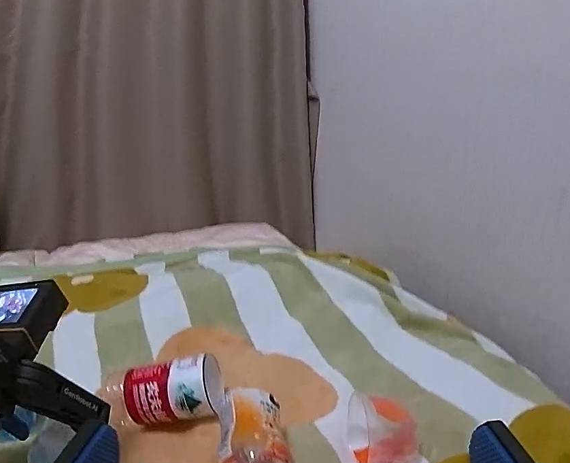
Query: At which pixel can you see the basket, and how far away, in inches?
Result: Basket not visible.
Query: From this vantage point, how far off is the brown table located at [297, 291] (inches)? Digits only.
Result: No brown table in this image.
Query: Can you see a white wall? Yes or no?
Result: Yes.
